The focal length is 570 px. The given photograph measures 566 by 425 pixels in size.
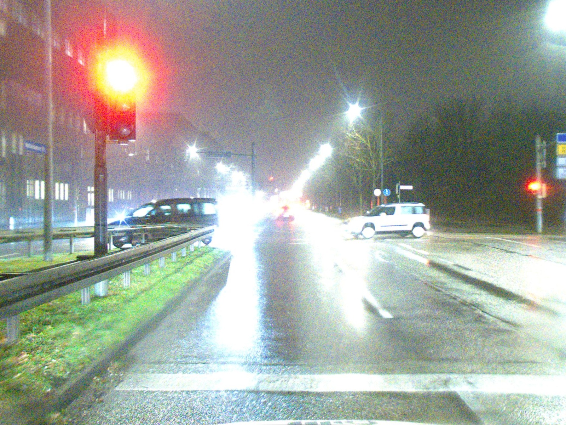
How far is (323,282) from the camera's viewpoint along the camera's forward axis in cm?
1196

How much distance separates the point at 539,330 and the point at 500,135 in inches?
1997

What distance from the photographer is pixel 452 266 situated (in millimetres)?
15163

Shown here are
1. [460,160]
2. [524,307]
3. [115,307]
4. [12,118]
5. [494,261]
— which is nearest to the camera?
[115,307]

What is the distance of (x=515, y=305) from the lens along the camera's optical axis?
362 inches

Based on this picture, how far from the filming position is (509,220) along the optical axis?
48.4 m

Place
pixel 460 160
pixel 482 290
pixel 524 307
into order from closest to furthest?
pixel 524 307, pixel 482 290, pixel 460 160

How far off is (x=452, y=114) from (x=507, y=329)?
65159 millimetres

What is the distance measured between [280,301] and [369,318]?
5.85 ft

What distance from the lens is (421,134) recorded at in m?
74.3

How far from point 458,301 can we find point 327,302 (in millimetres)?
2264

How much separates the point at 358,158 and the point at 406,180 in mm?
11625

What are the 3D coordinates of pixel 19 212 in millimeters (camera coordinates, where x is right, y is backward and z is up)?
(-23411, -51703, -15)

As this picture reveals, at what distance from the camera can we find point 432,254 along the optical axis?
61.7 feet

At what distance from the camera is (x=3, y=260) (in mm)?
14131

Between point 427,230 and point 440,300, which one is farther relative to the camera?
point 427,230

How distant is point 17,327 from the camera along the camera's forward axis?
216 inches

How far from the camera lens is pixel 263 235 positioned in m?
42.3

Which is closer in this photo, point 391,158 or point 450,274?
point 450,274

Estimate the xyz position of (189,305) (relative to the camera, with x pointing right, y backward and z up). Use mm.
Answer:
(-1482, -9124, -1407)

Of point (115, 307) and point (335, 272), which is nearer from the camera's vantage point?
point (115, 307)

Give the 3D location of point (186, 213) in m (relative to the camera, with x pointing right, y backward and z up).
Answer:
(-3.75, -22.49, -0.04)

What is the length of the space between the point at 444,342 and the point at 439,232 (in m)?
21.9
